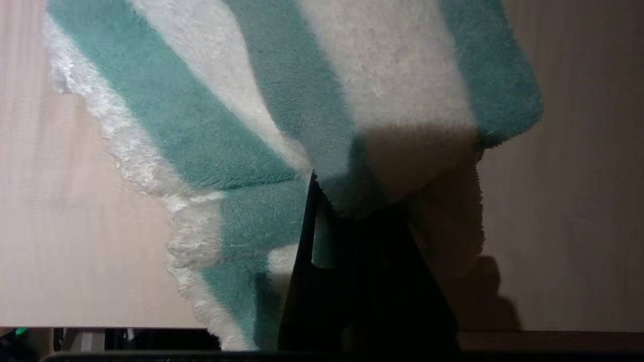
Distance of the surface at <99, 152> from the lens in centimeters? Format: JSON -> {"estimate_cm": 19.4}
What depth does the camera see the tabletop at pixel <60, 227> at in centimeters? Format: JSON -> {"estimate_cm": 19.3}
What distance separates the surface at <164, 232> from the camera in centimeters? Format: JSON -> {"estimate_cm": 19.3}
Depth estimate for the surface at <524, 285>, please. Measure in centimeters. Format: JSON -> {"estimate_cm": 17.5}
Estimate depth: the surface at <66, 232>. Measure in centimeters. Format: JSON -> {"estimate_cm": 19.3}
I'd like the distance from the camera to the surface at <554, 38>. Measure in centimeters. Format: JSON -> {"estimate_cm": 17.2}
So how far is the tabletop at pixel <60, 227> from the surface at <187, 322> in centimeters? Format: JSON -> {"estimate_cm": 9.5}
